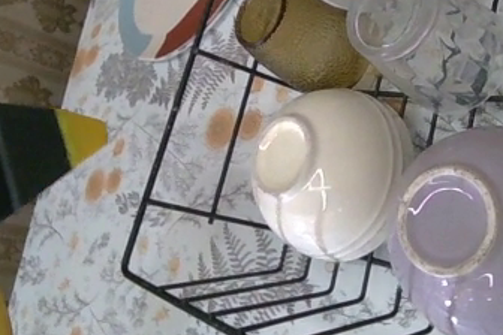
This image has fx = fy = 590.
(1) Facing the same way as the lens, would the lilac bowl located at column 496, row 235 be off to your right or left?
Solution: right
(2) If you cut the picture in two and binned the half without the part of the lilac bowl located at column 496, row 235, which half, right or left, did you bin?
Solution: left
